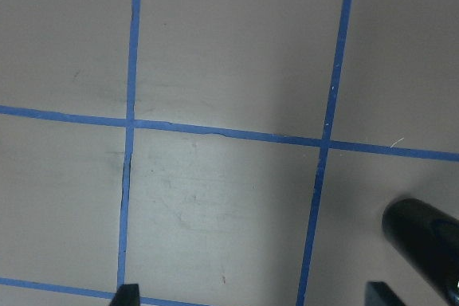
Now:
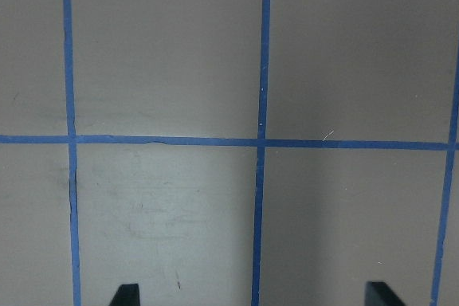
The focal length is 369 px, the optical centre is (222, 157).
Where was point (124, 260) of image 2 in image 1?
[171, 249]
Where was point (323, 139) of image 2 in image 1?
[392, 145]
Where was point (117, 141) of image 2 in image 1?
[176, 129]
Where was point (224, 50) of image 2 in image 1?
[297, 43]
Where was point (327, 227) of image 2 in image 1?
[384, 237]
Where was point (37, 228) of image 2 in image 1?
[86, 209]
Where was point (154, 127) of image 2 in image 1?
[216, 117]
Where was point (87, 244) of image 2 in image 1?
[135, 230]
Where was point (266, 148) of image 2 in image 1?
[329, 150]
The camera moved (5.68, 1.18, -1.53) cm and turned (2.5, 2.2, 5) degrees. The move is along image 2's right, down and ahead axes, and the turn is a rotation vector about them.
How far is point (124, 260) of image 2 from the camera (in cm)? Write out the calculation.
Match in image 1: (171, 249)
Lens distortion: small
Without the rotation = (171, 249) rotated by (-2.5, -2.2, -5) degrees = (165, 272)
Shift in x = 165 - 124 = 41 px
Pixels from centre = 165 - 222 = -57 px
Depth = (focal length * move right - pixels from centre * move ahead) / shift = (369 * 5.68 - (-57) * (-1.53)) / 41 = (2095.92 - 87.21) / 41 = 2008.71 / 41 = 49.0 cm
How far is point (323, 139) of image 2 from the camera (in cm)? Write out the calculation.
Match in image 1: (392, 145)
Lens distortion: small
Without the rotation = (392, 145) rotated by (-2.5, -2.2, -5) degrees = (374, 147)
Shift in x = 374 - 323 = 51 px
Pixels from centre = 374 - 222 = 152 px
Depth = (focal length * move right - pixels from centre * move ahead) / shift = (369 * 5.68 - 152 * (-1.53)) / 51 = (2095.92 - (-232.56)) / 51 = 2328.48 / 51 = 45.7 cm
